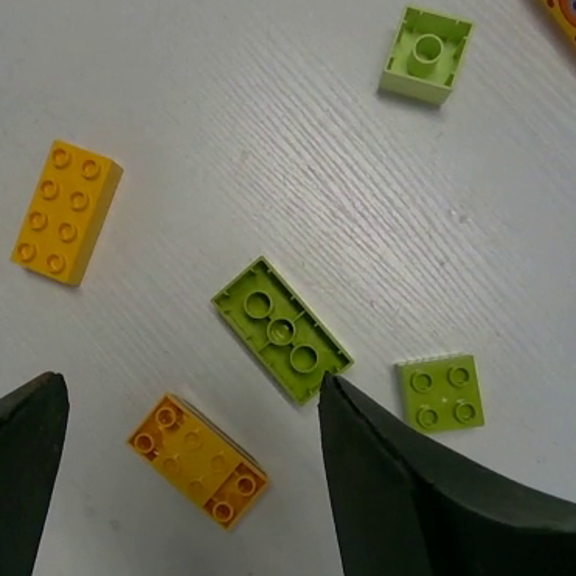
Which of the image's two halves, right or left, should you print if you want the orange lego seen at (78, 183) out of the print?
right

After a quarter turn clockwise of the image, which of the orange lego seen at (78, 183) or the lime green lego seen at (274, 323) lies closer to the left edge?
the lime green lego

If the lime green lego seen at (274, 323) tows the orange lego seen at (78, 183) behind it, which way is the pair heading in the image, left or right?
right

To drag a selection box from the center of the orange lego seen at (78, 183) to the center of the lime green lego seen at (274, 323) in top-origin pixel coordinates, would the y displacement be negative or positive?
positive

